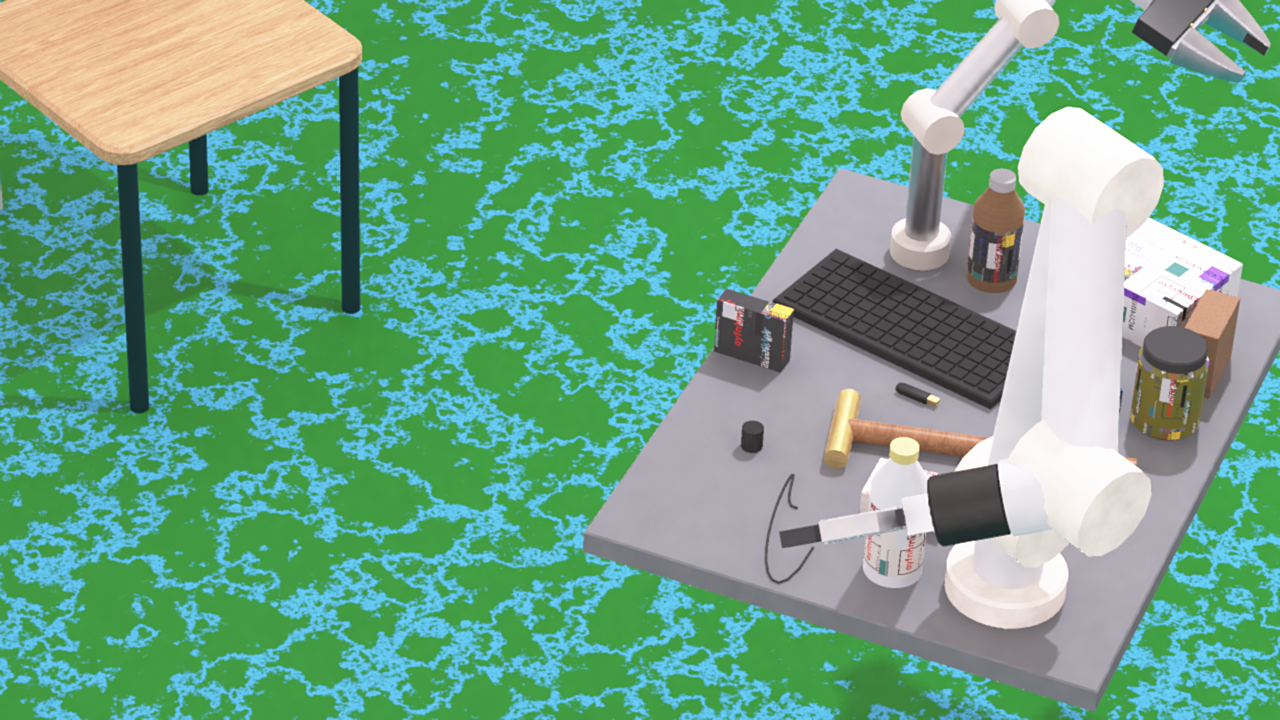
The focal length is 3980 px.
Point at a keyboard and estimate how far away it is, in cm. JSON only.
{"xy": [904, 325], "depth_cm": 456.8}
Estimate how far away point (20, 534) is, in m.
5.458
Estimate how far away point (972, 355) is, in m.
4.528
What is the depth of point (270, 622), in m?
5.334
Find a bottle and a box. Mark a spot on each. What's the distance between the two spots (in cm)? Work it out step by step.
Bottle: at (896, 548), depth ~ 419.7 cm
Box: at (753, 330), depth ~ 449.9 cm
Difference in the image plane ~ 27.2 cm
Depth difference = 449.9 - 419.7 = 30.2 cm
Distance = sqrt(difference in the image plane**2 + depth difference**2) = sqrt(27.2**2 + 30.2**2) = 40.6 cm
